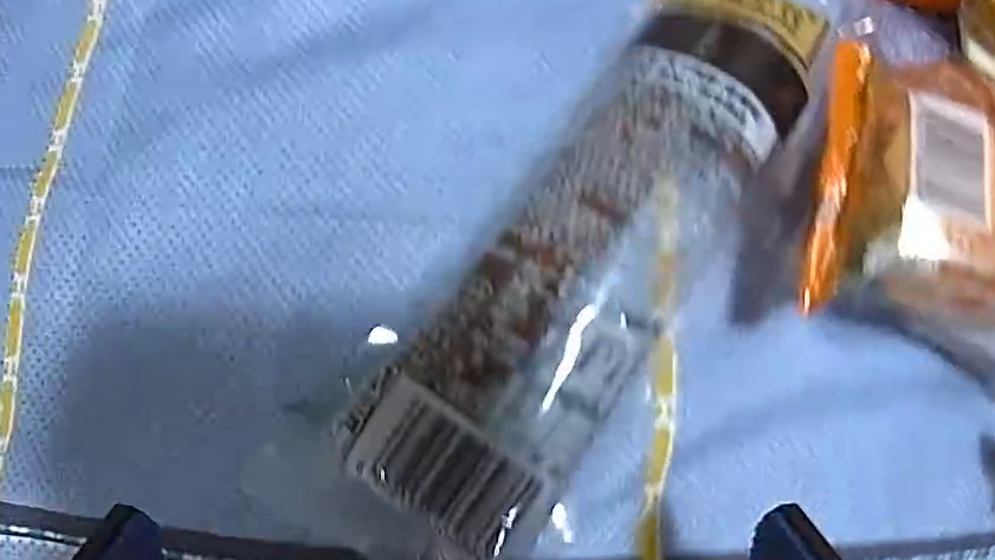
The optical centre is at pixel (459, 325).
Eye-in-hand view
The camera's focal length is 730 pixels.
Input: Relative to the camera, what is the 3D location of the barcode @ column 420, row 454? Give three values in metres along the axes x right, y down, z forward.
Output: [-0.007, 0.026, 0.136]
